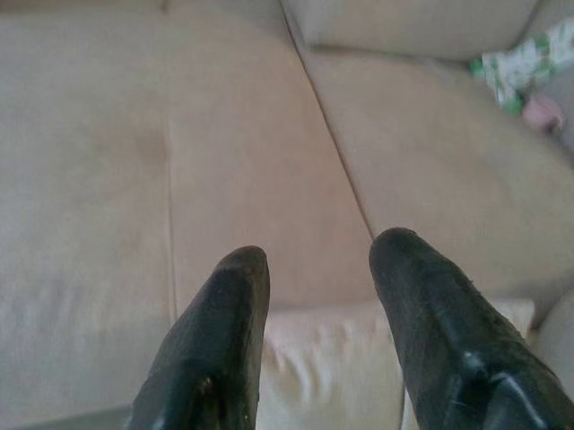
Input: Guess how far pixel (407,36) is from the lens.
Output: The depth is 82.7 centimeters.
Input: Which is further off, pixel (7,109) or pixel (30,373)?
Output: Pixel (7,109) is deeper.
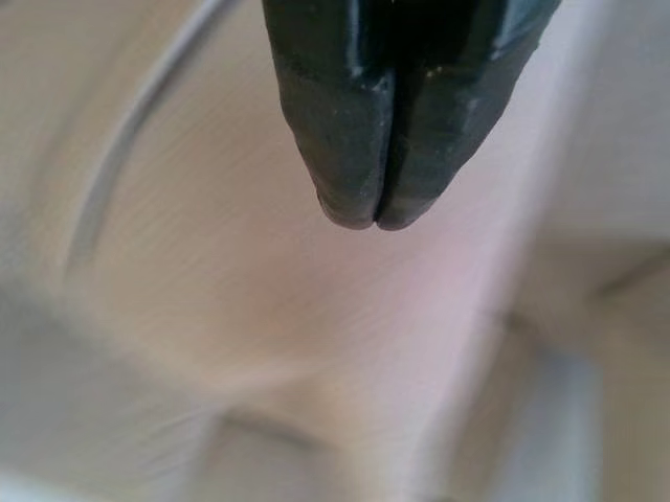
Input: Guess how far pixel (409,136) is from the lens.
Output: The depth is 6.2 centimeters.
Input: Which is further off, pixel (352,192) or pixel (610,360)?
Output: Pixel (610,360) is deeper.
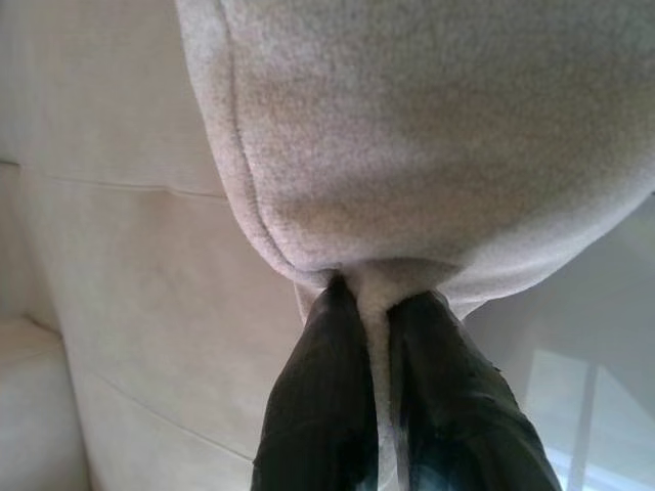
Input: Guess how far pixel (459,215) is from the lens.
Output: The depth is 6.6 centimeters.
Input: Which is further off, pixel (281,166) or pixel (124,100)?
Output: Pixel (124,100) is deeper.
